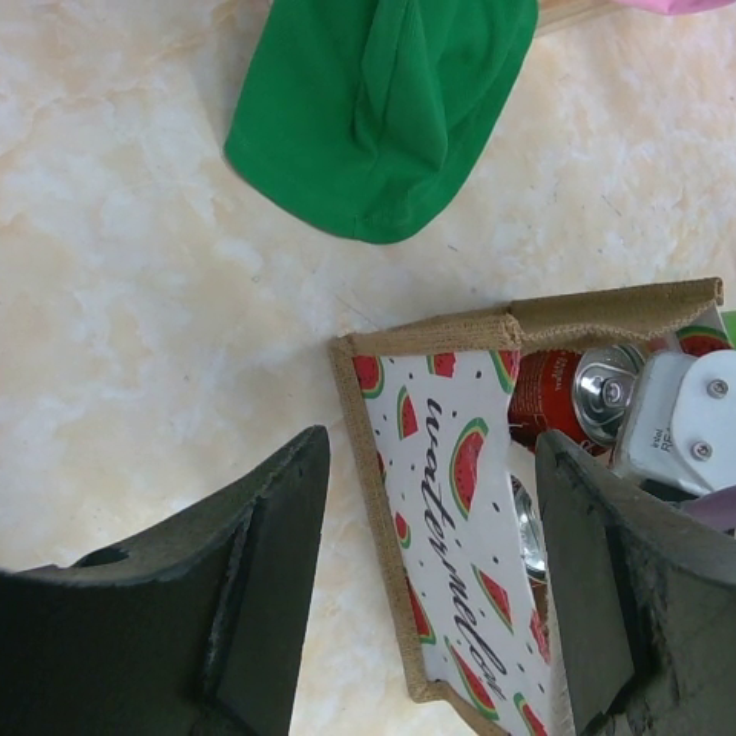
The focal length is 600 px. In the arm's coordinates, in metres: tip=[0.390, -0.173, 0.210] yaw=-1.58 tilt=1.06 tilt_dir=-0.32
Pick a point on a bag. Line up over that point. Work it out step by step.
Bag: at (460, 506)
Going straight down, the gripper lands at: (269, 440)
Error right in the image: about 0.055 m
Error up in the image: about -0.026 m
Image right, in the arm's axes = (cos(yaw), sin(yaw)) = (cos(-1.58), sin(-1.58)) = (-0.009, -1.000)
Image up, in the arm's axes = (-sin(yaw), cos(yaw)) = (1.000, -0.009)
Move = error right * image right + error up * image up = 0.055 * (-0.009, -1.000) + (-0.026) * (1.000, -0.009) = (-0.026, -0.055) m
Goal = tip + move = (0.390, -0.173) + (-0.026, -0.055) = (0.364, -0.228) m
Distance to move = sqrt((-0.026)^2 + (-0.055)^2) = 0.061 m
Lined up before the move (within 0.02 m)? 0.061 >= 0.02, so no
